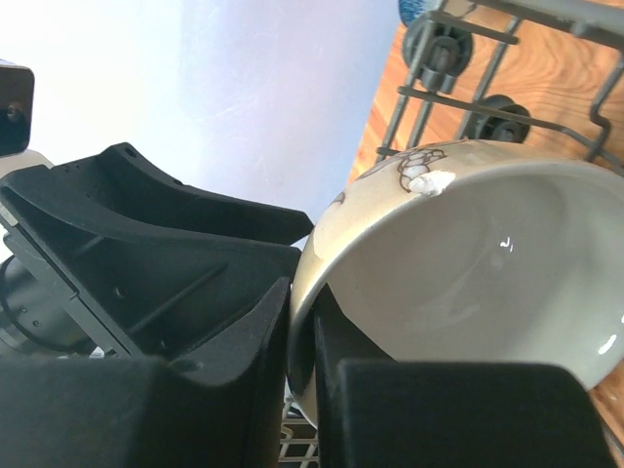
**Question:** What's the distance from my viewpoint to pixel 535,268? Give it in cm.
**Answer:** Pixel 535,268 sits 16.5 centimeters from the camera.

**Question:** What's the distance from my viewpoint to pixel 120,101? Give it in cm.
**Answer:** Pixel 120,101 sits 54.8 centimeters from the camera.

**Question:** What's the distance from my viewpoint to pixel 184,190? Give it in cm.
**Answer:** Pixel 184,190 sits 23.6 centimeters from the camera.

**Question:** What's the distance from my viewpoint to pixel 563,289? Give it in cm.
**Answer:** Pixel 563,289 sits 15.9 centimeters from the camera.

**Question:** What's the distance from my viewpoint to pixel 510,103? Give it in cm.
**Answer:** Pixel 510,103 sits 21.1 centimeters from the camera.

